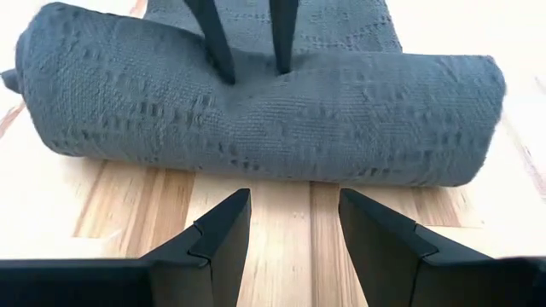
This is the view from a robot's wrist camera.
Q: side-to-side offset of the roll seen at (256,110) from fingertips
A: left 1.9 centimetres
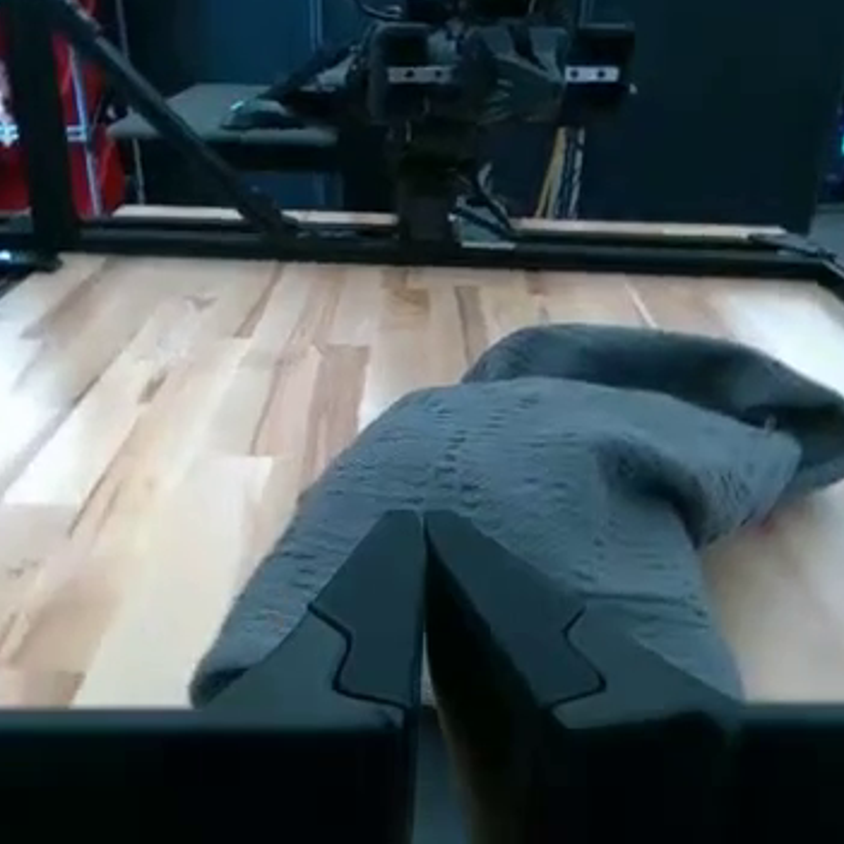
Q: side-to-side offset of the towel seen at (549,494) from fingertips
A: right 5.5 centimetres
